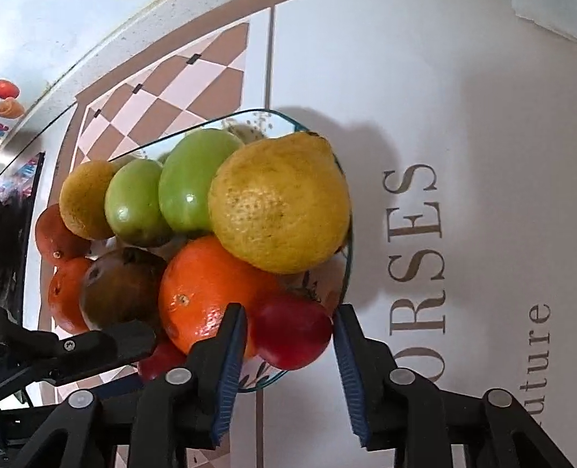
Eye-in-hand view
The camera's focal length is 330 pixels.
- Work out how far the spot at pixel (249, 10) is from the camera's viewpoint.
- 9.9 in.
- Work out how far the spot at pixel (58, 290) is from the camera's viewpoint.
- 8.0 in.
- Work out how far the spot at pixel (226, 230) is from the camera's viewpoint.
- 4.7 in.
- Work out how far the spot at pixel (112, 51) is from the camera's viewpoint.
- 12.3 in.
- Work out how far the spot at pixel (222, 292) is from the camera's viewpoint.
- 5.3 in.
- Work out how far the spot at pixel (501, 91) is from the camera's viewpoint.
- 5.7 in.
